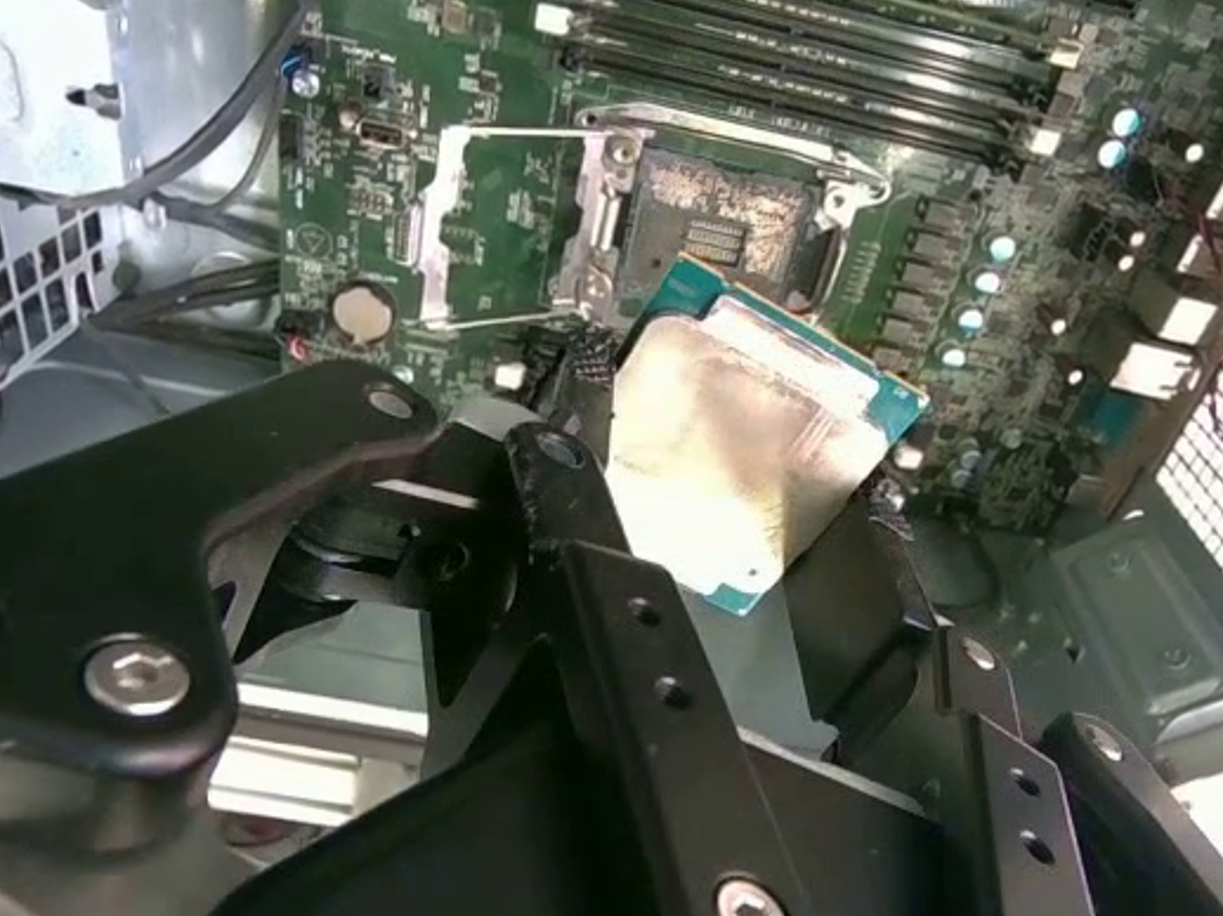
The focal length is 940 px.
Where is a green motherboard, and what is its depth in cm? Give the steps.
Location: (921, 145)
Endpoints: (286, 240), (1179, 240)
Apparent size = 1179 - 286 = 893 px
Physical size ≈ 29.5 cm
Distance = focal length · physical size / apparent size = 940 · 29.5 / 893 = 31.1 cm
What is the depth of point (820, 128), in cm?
29.0
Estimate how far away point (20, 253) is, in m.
0.278
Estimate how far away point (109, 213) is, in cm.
32.1
